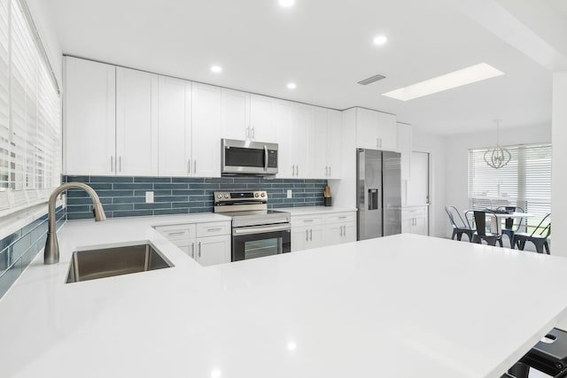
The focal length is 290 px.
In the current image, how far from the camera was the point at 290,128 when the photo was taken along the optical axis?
3.81m

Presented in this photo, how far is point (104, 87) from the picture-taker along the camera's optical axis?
2.66 m

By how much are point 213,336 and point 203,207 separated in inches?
114

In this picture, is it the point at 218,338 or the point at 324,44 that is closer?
the point at 218,338

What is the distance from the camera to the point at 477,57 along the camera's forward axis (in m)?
2.52

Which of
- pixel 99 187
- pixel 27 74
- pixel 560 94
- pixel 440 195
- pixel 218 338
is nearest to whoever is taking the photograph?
pixel 218 338

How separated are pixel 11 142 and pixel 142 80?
202 centimetres

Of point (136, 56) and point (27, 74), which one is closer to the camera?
point (27, 74)

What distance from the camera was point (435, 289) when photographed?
97cm

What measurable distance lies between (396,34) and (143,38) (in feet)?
6.26

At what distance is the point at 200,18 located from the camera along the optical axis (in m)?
1.97

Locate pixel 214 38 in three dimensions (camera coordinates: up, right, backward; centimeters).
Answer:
(116, -53, -224)

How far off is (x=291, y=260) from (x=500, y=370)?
32.8 inches

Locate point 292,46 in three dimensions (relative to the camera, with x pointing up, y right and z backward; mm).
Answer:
(1160, 76, -2359)

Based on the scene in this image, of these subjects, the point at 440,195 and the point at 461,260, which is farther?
the point at 440,195

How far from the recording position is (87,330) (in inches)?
27.2

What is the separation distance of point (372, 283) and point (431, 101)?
364 cm

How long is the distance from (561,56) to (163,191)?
11.8 ft

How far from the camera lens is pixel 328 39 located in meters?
2.23

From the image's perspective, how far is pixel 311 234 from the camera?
3584 millimetres

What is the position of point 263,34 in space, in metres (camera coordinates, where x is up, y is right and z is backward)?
(1.16, -0.15, -2.18)

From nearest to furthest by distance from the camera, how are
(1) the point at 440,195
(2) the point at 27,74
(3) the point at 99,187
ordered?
(2) the point at 27,74 → (3) the point at 99,187 → (1) the point at 440,195

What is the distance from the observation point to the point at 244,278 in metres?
1.05
